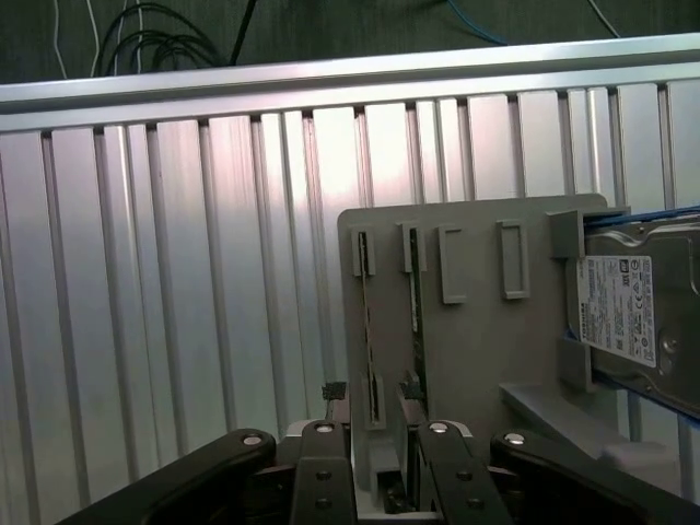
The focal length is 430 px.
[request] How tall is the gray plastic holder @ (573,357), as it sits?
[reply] approx. 4.3 cm
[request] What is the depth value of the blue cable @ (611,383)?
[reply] approx. 28.3 cm
